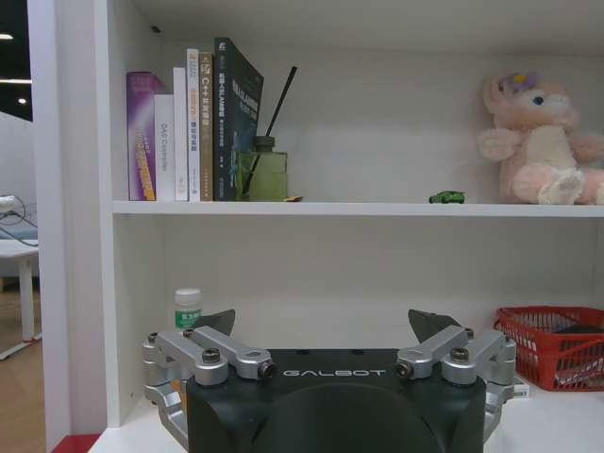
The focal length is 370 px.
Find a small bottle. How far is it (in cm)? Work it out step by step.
Position in the image: (187, 297)
Edge pixels: (175, 309), (200, 309)
Span in pixels = 200 - 175 = 25 px
Physical span: about 3.9 cm
Distance = focal length * physical span / span in pixels = 370 * 3.9 / 25 = 57.7 cm
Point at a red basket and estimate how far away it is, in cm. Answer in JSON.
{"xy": [562, 362], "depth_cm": 67.1}
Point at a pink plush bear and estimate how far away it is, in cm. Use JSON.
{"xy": [533, 142], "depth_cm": 69.9}
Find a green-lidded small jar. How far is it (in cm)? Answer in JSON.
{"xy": [262, 167], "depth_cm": 66.2}
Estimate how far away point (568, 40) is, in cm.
72.3
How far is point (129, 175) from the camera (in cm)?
59.0
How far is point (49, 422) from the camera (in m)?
0.753
